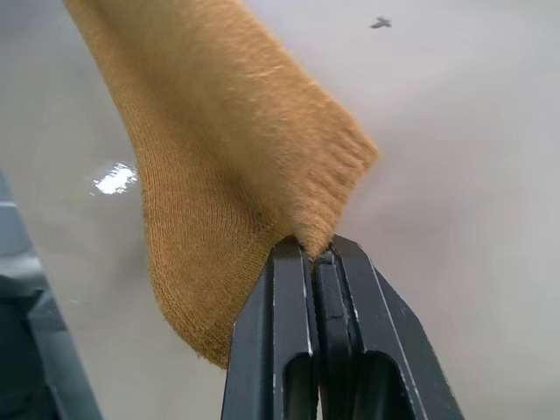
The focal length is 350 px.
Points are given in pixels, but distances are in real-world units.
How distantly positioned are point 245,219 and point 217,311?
2.8 centimetres

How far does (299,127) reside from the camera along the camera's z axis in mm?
97

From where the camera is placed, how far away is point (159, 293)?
0.322 ft

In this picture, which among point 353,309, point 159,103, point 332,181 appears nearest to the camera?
point 353,309

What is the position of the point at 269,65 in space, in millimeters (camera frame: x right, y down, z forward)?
(-2, -44, 105)

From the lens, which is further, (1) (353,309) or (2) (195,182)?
(2) (195,182)

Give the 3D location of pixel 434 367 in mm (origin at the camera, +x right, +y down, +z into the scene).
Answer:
(26, 26, 56)

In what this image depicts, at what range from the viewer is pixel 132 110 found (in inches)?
5.02

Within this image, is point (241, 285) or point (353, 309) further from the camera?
point (241, 285)

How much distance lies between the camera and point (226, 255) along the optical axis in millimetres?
103

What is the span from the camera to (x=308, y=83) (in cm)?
10.4

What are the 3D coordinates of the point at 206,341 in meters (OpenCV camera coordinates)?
(-0.018, 0.035, 0.090)

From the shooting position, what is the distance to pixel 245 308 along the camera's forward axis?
0.07m

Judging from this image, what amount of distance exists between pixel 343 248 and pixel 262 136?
0.04 m

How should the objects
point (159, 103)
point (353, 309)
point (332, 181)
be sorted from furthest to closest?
point (159, 103) → point (332, 181) → point (353, 309)

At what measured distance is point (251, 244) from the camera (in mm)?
102

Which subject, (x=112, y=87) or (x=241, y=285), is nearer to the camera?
(x=241, y=285)

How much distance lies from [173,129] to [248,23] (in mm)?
44

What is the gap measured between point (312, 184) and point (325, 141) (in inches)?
0.54

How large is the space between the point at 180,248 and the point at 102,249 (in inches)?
1.97

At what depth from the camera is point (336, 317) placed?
0.208ft

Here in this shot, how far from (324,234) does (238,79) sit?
0.06 m

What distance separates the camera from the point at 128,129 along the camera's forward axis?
0.412ft
